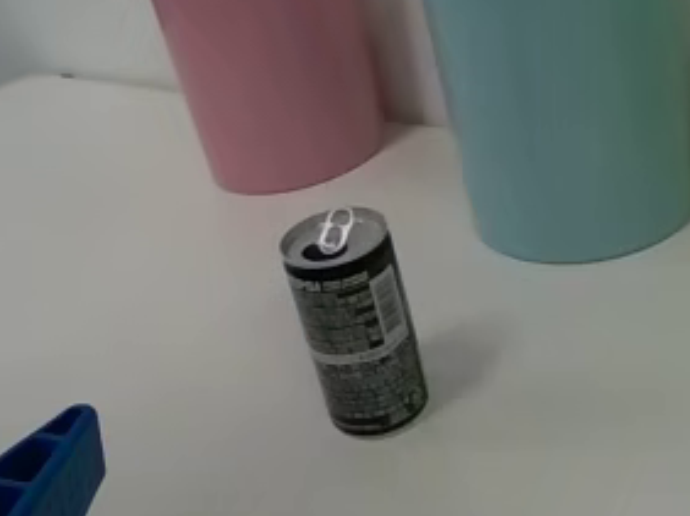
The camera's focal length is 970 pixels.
[INFO] the can observed depth (metres): 0.447
[INFO] width across the can (metres): 0.051
[INFO] the can length estimate (metres): 0.114
